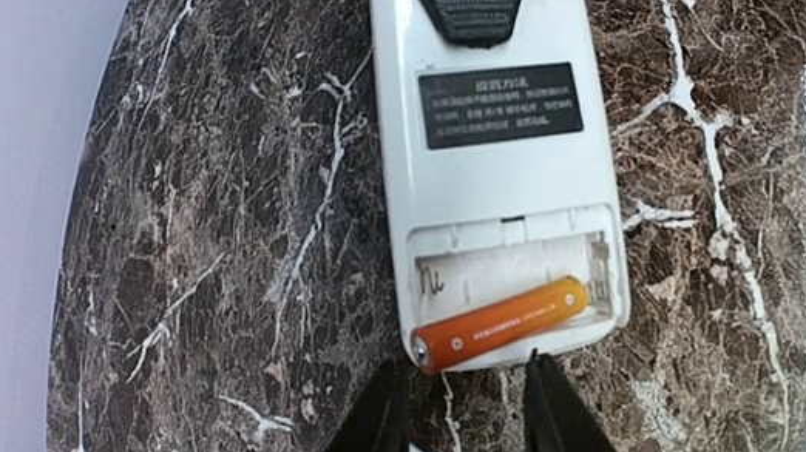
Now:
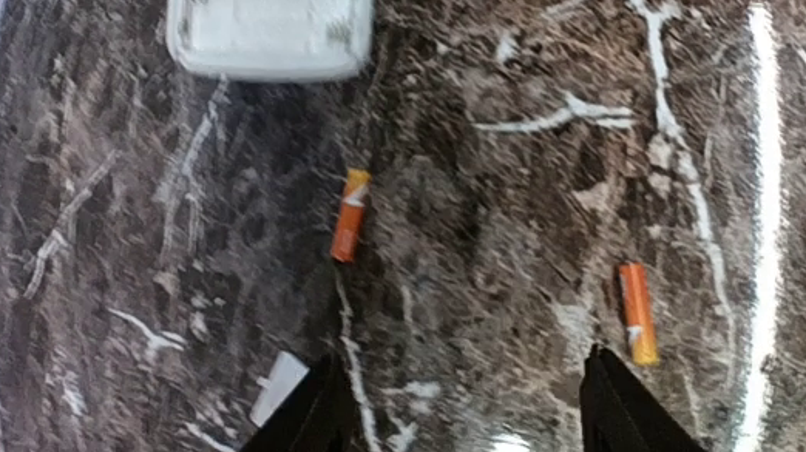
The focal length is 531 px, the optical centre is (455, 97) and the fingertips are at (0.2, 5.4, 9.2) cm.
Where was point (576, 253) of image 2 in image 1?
[650, 337]
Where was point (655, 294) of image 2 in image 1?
[718, 368]
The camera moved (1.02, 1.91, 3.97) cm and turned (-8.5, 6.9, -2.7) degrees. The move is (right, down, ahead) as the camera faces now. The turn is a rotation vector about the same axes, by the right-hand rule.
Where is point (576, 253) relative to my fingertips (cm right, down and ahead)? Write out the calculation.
In image 1: (650, 337)
Lens distortion: too large to triangulate
Depth ≈ 21.4 cm
Right of the camera ≈ 5.1 cm
Down from the camera ≈ 6.6 cm
Offset = (right, down, depth) − fingertips = (5.1, 6.6, 21.4) − (0.2, 5.4, 9.2) = (4.9, 1.2, 12.2) cm
Would the fingertips close on that exact spot? no
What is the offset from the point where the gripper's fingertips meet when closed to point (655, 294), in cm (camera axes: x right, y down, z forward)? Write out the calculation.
In image 1: (718, 368)
Lens distortion: too large to triangulate
Depth ≈ 20.1 cm
Right of the camera ≈ 8.4 cm
Down from the camera ≈ 8.2 cm
Offset = (right, down, depth) − fingertips = (8.4, 8.2, 20.1) − (0.2, 5.4, 9.2) = (8.2, 2.8, 10.9) cm
Would the fingertips close on that exact spot? no
